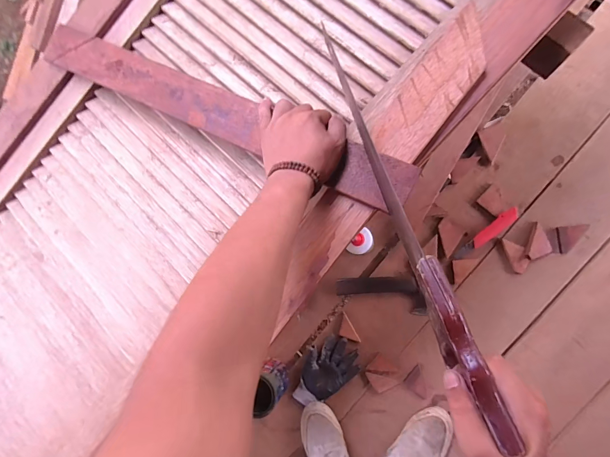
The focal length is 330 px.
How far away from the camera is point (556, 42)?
1.396 feet

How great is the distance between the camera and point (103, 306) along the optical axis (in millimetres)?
526

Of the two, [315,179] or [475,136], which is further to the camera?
[475,136]

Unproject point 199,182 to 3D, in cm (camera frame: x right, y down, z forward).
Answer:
(-16.2, -7.0, 50.1)

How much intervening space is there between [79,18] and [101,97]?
12.1cm

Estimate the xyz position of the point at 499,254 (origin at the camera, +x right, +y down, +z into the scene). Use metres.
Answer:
(0.495, 0.067, 0.834)

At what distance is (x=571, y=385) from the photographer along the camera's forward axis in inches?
31.52

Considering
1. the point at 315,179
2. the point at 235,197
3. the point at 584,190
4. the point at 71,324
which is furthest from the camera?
the point at 584,190

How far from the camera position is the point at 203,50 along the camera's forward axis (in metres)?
0.504

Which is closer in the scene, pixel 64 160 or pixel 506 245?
pixel 64 160

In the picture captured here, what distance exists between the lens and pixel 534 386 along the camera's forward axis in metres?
0.809

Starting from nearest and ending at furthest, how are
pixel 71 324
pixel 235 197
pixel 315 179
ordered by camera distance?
pixel 315 179 → pixel 235 197 → pixel 71 324

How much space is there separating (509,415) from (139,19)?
0.693m

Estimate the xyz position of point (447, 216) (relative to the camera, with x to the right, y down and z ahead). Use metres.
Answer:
(0.374, -0.033, 0.861)

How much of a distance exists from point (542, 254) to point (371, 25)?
69.3 cm

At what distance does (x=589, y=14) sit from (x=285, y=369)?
1.187 m

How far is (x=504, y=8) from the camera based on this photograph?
39.2cm

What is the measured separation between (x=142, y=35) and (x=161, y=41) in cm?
3.6

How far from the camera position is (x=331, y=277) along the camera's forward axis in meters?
0.913

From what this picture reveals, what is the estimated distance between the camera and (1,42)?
1.845 metres

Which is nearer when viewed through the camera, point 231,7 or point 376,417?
point 231,7

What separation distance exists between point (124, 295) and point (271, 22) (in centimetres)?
47.5

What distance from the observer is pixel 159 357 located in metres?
0.210
